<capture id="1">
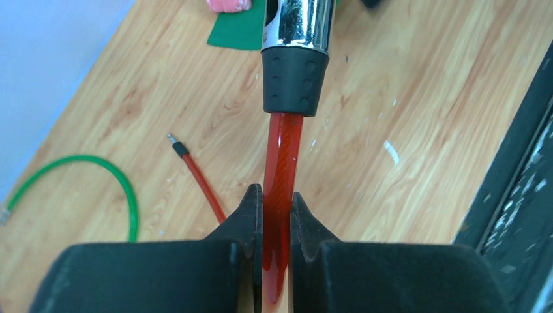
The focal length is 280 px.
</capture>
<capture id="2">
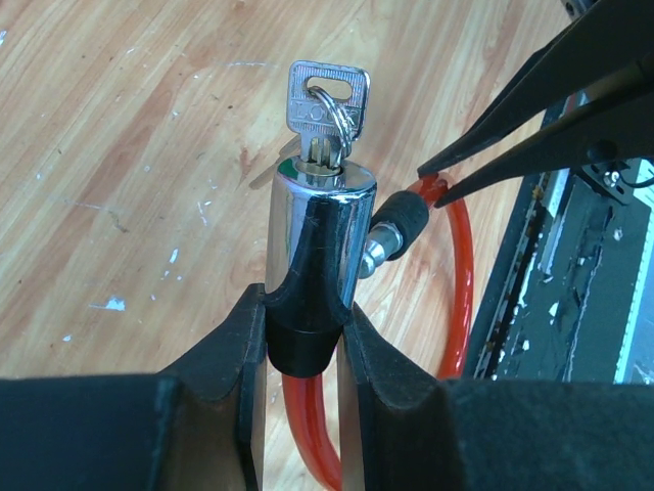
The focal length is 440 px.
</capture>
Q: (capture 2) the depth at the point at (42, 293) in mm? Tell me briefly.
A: Depth: 226 mm.
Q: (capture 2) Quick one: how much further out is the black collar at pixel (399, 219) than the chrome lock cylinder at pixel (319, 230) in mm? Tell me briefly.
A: Just about 46 mm.
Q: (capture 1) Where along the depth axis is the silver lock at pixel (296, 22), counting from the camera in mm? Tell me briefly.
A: The depth is 91 mm.
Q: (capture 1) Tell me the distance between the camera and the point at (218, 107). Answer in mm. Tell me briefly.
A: Close to 467 mm.
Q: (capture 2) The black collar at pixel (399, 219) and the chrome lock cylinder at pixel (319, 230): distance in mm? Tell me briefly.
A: About 53 mm.
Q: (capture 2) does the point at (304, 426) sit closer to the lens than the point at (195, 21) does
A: Yes
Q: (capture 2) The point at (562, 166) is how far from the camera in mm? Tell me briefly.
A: That's 160 mm.
